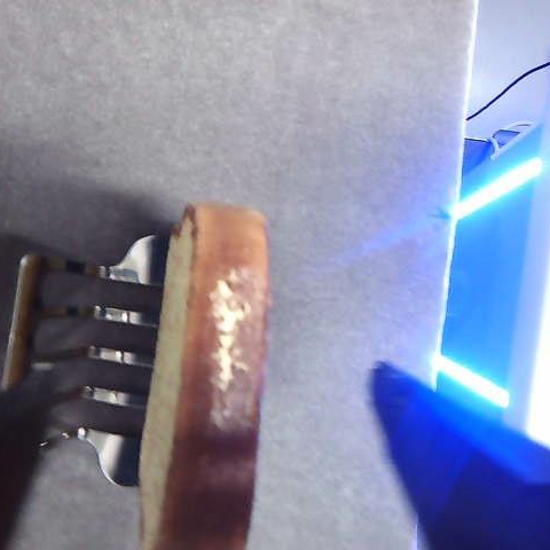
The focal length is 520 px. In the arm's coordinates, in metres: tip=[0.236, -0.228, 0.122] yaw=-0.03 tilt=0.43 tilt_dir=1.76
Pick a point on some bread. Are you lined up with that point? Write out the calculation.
Bread: at (202, 418)
Going straight down, the gripper lands at: (214, 380)
Offset right in the picture ~ 0.001 m
Offset up in the picture ~ -0.002 m
Picture right, in the arm's axes = (cos(yaw), sin(yaw)) = (cos(-0.03), sin(-0.03)) = (1.000, -0.030)
Picture up, in the arm's axes = (-sin(yaw), cos(yaw)) = (0.030, 1.000)
Move = offset right * picture right + offset up * picture up = 0.001 * (1.000, -0.030) + (-0.002) * (0.030, 1.000) = (0.001, -0.002) m
New position = tip + move = (0.236, -0.228) + (0.001, -0.002) = (0.237, -0.230) m
Length of the move = sqrt(0.001**2 + (-0.002)**2) = 0.002 m
Lined up (within 0.02 m)? 0.002 < 0.02, so yes
